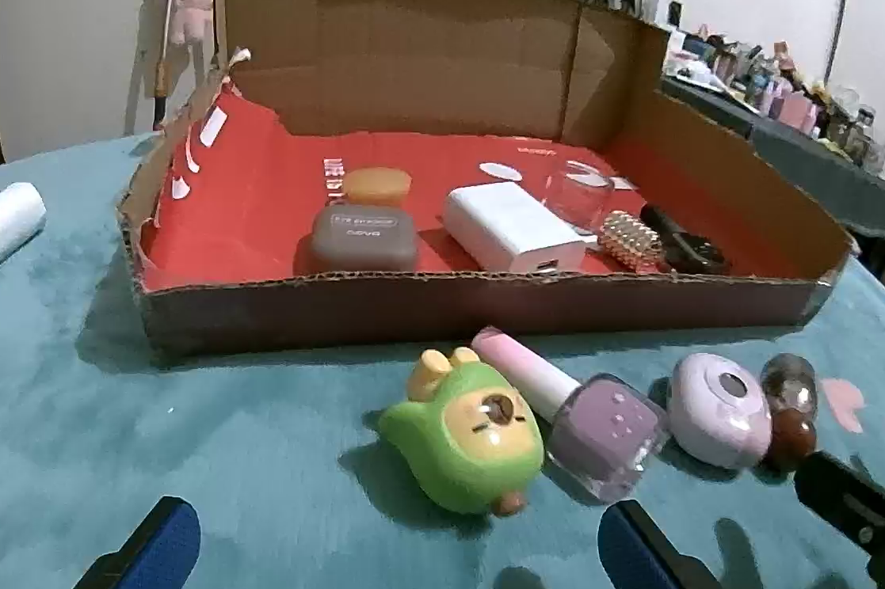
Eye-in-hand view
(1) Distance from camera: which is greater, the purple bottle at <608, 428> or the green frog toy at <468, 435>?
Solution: the purple bottle
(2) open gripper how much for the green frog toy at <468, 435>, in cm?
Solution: ~4.6 cm
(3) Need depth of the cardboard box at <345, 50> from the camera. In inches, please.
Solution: ~12.3 in
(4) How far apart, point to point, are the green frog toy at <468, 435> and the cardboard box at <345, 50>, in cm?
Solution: ~32.3 cm
